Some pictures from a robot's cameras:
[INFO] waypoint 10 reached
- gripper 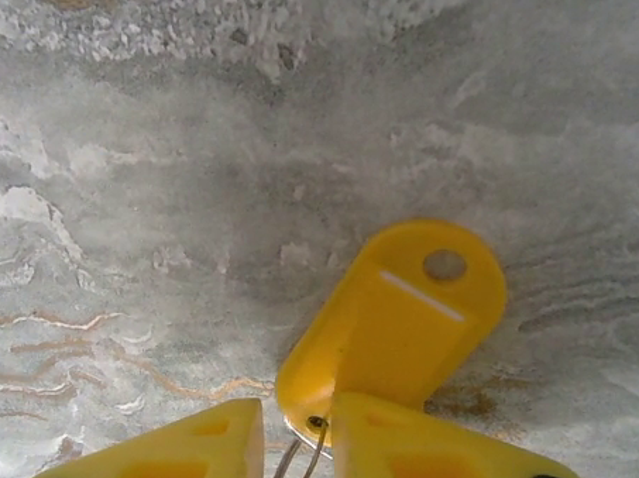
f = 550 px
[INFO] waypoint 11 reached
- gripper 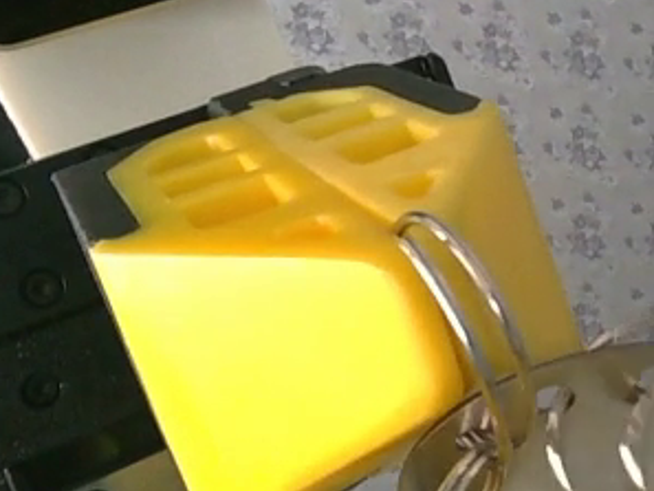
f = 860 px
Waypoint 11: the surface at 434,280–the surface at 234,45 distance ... 4 inches
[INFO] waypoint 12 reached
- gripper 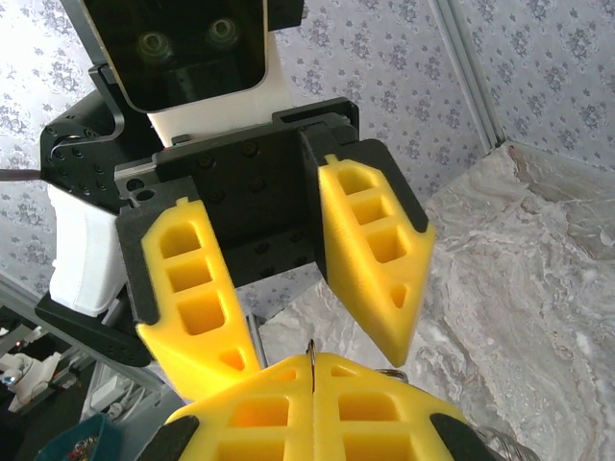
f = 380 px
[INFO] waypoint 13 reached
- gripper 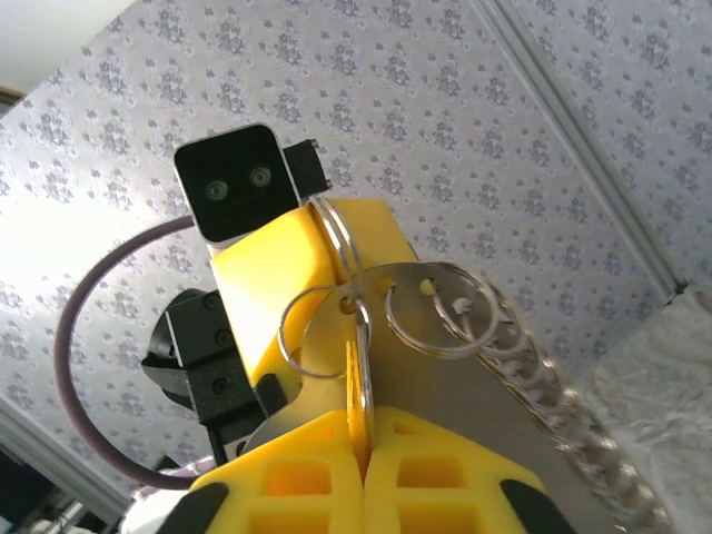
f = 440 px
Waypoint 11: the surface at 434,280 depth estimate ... 3 inches
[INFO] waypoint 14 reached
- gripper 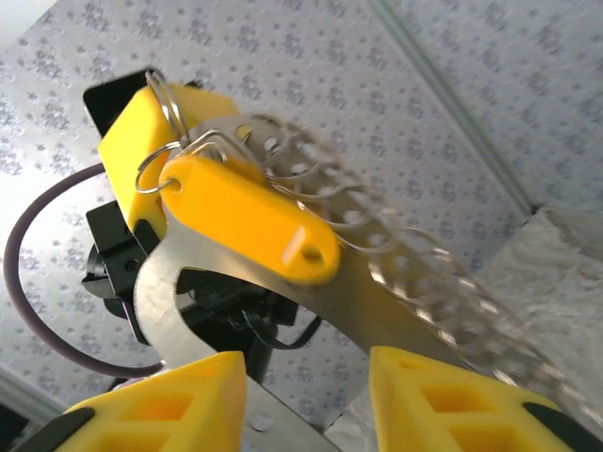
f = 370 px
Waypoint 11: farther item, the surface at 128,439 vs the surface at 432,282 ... The surface at 128,439
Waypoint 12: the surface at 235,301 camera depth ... 4 inches
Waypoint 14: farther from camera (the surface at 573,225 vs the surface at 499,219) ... The surface at 499,219
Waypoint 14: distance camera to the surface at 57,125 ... 26 inches
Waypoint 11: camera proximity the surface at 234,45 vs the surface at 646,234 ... The surface at 234,45
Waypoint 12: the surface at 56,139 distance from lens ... 9 inches
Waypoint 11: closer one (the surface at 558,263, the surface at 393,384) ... The surface at 393,384
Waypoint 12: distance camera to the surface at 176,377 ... 4 inches
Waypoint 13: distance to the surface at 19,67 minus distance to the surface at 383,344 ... 89 inches
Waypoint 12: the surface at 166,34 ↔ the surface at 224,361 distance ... 3 inches
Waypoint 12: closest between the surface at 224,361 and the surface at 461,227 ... The surface at 224,361
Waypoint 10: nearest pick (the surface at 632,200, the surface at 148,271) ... The surface at 632,200
